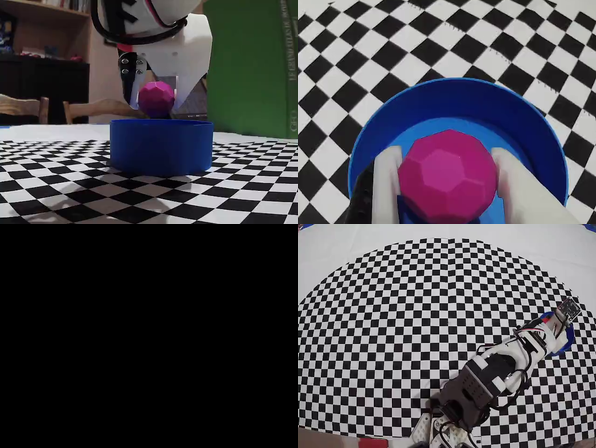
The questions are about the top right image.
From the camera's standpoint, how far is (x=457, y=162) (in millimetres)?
100

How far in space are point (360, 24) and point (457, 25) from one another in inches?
3.07

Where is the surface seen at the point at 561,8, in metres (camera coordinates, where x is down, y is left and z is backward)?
(-0.093, -0.102, -0.235)

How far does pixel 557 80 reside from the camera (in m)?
0.198

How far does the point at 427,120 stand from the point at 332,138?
62mm

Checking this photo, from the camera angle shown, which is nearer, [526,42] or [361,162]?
[361,162]

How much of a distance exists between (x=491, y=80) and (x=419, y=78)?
47 mm

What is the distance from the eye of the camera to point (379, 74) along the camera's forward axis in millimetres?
196

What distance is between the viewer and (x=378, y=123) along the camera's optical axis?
145mm

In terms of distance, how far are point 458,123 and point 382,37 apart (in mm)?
89

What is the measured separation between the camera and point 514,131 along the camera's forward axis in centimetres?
16.9

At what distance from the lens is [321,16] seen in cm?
22.7

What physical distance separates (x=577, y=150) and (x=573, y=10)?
13.6 cm

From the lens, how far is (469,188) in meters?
0.098

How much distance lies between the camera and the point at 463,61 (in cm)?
20.2

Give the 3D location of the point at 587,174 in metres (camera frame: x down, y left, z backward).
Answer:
(0.040, -0.087, -0.165)

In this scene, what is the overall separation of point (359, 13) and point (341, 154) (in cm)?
12.2

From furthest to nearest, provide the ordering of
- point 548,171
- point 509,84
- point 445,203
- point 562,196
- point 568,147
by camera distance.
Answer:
point 509,84 > point 568,147 > point 548,171 > point 562,196 > point 445,203

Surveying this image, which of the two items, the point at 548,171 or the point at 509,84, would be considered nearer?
the point at 548,171

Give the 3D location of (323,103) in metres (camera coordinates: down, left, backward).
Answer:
(-0.005, 0.084, -0.185)

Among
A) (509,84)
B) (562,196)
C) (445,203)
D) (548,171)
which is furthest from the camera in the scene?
(509,84)

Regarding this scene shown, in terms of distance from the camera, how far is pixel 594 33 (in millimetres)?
222

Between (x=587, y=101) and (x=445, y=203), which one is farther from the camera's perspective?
(x=587, y=101)
